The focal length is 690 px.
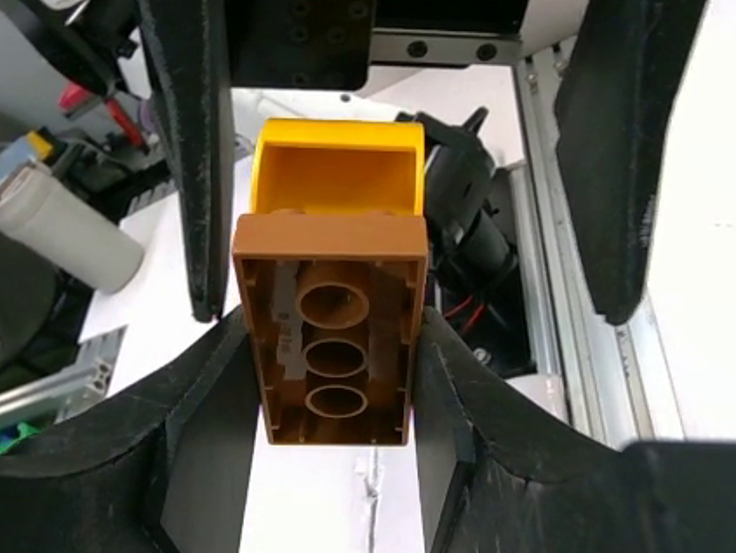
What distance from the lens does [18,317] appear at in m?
1.845

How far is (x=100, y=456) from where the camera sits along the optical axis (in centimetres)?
7.0

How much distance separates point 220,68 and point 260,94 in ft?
1.080

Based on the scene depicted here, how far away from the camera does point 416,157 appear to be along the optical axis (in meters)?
0.134

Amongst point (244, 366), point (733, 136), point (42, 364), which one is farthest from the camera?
point (42, 364)

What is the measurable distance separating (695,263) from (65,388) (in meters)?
0.653

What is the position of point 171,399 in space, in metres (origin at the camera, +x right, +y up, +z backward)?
(-0.026, -0.016, -0.092)

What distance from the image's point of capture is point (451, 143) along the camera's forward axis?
44.4cm

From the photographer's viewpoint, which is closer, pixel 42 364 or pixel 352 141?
pixel 352 141

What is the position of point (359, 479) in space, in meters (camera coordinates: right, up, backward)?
(-0.007, -0.151, -0.521)

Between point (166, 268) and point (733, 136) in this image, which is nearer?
point (733, 136)

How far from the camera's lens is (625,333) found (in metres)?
0.465

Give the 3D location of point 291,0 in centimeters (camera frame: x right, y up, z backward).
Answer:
(-1.8, 6.6, -16.0)

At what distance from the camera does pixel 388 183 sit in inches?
5.29

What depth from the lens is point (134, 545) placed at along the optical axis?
6.9 centimetres

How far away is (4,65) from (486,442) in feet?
9.134

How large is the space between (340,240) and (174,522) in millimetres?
49

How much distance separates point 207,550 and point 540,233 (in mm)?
484

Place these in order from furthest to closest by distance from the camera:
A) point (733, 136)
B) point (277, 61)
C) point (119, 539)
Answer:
point (733, 136) → point (277, 61) → point (119, 539)

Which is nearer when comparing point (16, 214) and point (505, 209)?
point (505, 209)

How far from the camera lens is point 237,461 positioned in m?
0.120

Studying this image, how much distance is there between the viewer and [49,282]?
79.81 inches
